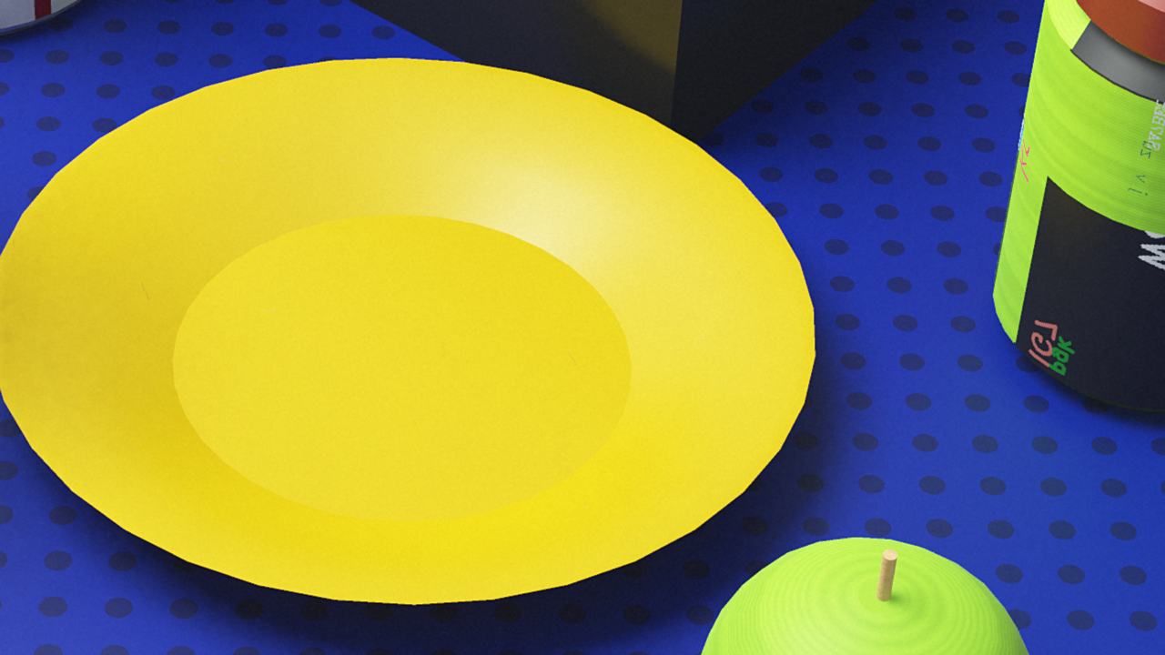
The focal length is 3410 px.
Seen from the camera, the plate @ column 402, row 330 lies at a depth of 70.6 centimeters.
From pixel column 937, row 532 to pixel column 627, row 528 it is 6.7 centimeters.
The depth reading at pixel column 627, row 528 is 65.0 centimeters.
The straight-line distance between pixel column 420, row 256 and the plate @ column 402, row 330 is 2.4 centimeters.
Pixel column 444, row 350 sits 70.2 centimeters from the camera.
